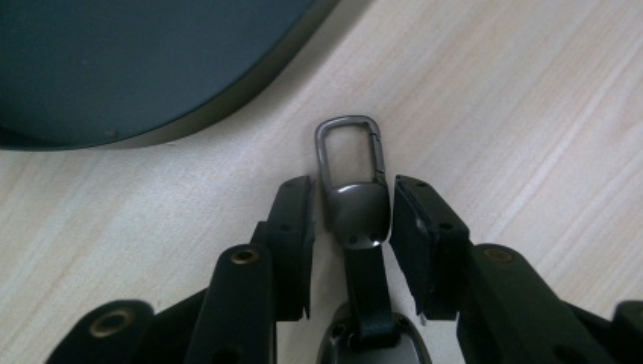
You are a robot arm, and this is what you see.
Measured point to point, the grey metal carabiner seen at x=349, y=149 and pixel x=520, y=243 are 73 millimetres apart.
The distance from the dark oval tray seen at x=114, y=61 to pixel x=257, y=179 is 58 millimetres.
The range from the camera to the grey metal carabiner seen at x=349, y=149 is 112 millimetres.
The dark oval tray seen at x=114, y=61 sits 103 millimetres from the camera.
The distance between the lens and pixel x=316, y=31 is 107 millimetres.
From where the picture was taken, pixel x=257, y=179 is about 111 millimetres away.
